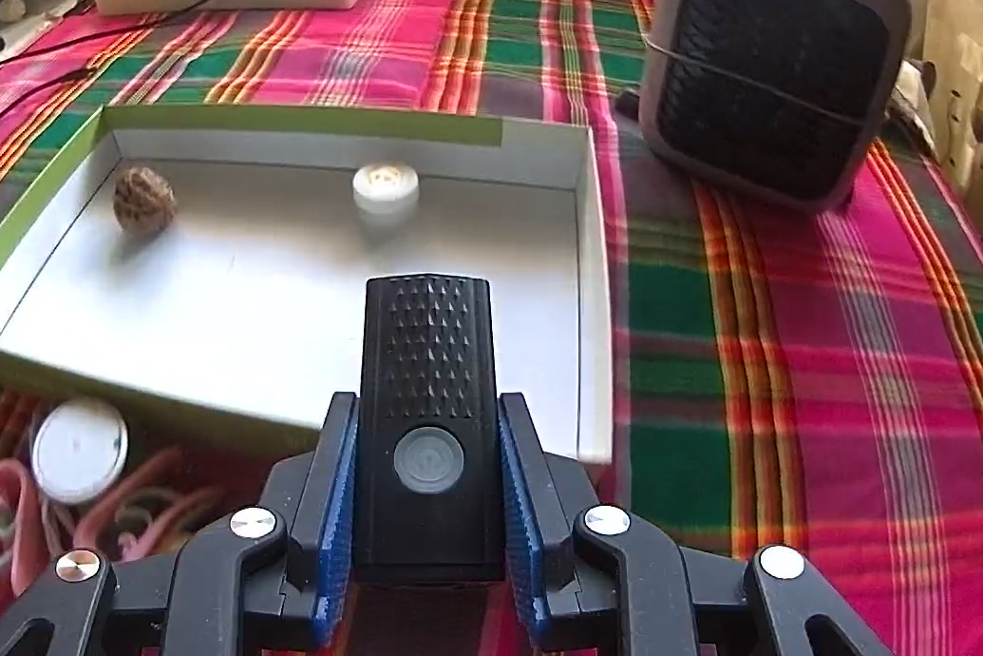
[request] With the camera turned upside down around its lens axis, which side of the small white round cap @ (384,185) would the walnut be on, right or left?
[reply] right
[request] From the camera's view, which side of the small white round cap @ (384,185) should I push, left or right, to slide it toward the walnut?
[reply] right
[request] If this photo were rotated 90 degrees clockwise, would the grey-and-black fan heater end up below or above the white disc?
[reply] below
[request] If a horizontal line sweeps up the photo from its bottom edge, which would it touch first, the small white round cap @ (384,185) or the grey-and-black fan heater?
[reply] the small white round cap
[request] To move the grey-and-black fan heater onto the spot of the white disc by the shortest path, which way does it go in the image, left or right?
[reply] left
